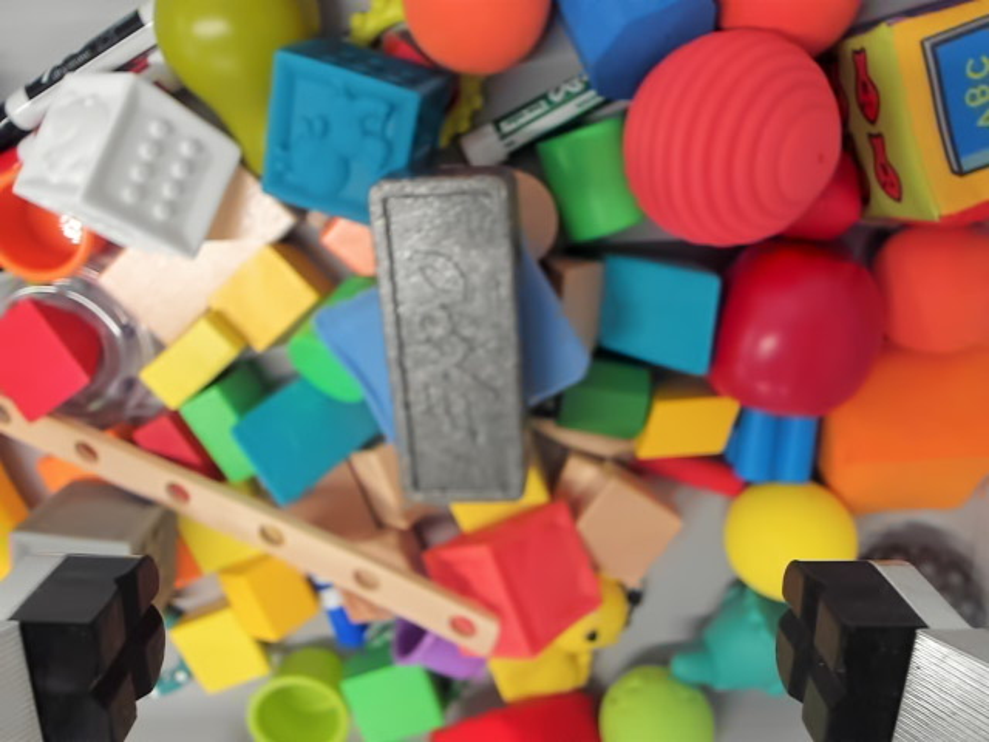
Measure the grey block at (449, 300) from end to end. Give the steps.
Physical span ≈ 12.5 cm
Opposite edges: (442, 176), (461, 500)
Apparent span = sqrt((461 - 442)^2 + (500 - 176)^2) = 325 px
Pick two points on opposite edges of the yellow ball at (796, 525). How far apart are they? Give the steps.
Physical span ≈ 6.0 cm
Opposite edges: (732, 563), (839, 501)
Apparent span = sqrt((839 - 732)^2 + (563 - 501)^2) = 124 px
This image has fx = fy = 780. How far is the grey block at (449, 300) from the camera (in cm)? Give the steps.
Depth = focal length * physical span / apparent span = 780 * 12.5 / 325 = 30.0 cm
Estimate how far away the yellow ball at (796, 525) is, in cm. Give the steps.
Depth = focal length * physical span / apparent span = 780 * 6.0 / 124 = 37.7 cm
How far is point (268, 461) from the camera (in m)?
0.36
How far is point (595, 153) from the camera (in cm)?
33.2
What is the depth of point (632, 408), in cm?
37.1
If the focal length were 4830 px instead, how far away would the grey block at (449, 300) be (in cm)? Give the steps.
Depth = focal length * physical span / apparent span = 4830 * 12.5 / 325 = 185.8 cm
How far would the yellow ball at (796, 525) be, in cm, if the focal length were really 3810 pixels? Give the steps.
Depth = focal length * physical span / apparent span = 3810 * 6.0 / 124 = 184.4 cm
